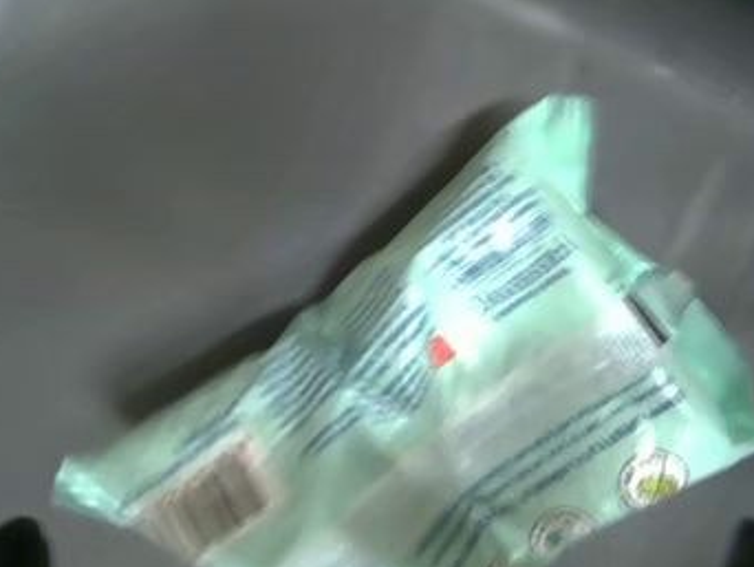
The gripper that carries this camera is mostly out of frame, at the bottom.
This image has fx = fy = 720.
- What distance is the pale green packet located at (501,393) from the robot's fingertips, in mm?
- roughly 45 mm
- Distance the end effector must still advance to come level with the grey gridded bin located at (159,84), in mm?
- roughly 93 mm
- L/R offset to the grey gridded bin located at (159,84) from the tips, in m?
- 0.047 m left
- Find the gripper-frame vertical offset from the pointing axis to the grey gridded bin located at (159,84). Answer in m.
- 0.047 m up
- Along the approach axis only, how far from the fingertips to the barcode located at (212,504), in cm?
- roughly 3.3 cm
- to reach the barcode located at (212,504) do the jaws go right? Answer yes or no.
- no
